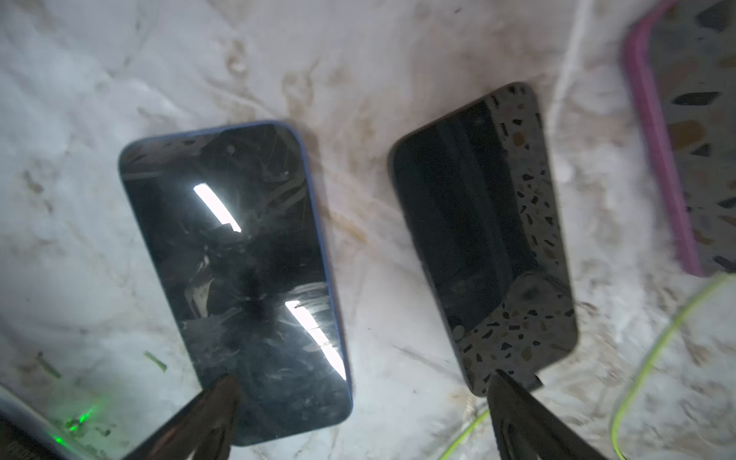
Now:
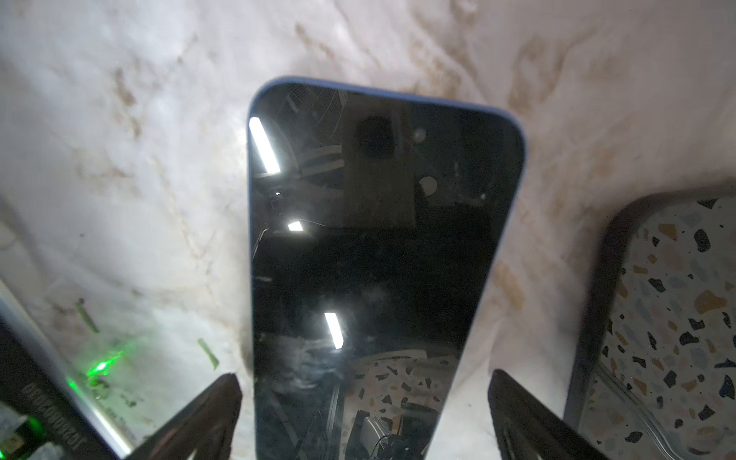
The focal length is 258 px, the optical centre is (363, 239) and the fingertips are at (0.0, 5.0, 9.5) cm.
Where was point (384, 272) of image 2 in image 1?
[246, 243]
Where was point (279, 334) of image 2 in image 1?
[196, 318]
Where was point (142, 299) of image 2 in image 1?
[89, 335]
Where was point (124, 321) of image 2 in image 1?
[79, 358]
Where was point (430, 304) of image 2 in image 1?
[289, 256]
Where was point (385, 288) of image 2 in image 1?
[254, 254]
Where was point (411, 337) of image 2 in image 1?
[289, 285]
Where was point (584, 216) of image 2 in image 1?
[373, 164]
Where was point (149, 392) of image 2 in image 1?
[119, 415]
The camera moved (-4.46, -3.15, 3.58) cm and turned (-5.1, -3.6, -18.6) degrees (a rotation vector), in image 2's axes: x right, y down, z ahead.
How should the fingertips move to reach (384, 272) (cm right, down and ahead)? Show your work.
Same point in image 1: (246, 243)
Lens distortion: small
Corrected for the turn = (246, 243) rotated by (5.1, 3.6, 18.6) degrees = (272, 186)
Shift in x = 272 - 384 = -112 px
Pixels from centre = 272 - 363 = -91 px
Depth = (focal length * move right - pixels from centre * move ahead) / shift = (258 * (-4.46) - (-91) * 3.58) / (-112) = (-1150.68 - (-325.78)) / (-112) = -824.9 / (-112) = 7.4 cm
Right of the camera = (x - centre x) * depth / focal length = (384 - 363) * 7.4 / 258 = 0.6 cm
Down from the camera = (y - centre y) * depth / focal length = (272 - 239) * 7.4 / 258 = 0.9 cm
From the fingertips = (right, down, depth) - fingertips = (0.6, 0.9, 7.4) - (0.0, 5.0, 9.5) = (0.6, -4.1, -2.1) cm
Is that point where the fingertips would close? no
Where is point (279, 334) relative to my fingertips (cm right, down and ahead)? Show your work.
Same point in image 1: (196, 318)
Lens distortion: small
Corrected for the turn = (196, 318) rotated by (5.1, 3.6, 18.6) degrees = (208, 240)
Shift in y = 240 - 334 = -94 px
Pixels from centre = 240 - 239 = 1 px
Depth = (focal length * move down - pixels from centre * move ahead) / shift = (258 * (-3.15) - 1 * 3.58) / (-94) = (-812.7 - 3.58) / (-94) = -816.28 / (-94) = 8.7 cm
Right of the camera ~ -2.8 cm
Down from the camera ~ 3.0 cm
From the fingertips = (right, down, depth) - fingertips = (-2.8, 3.0, 8.7) - (0.0, 5.0, 9.5) = (-2.8, -2.0, -0.8) cm
Is that point where the fingertips would close? no
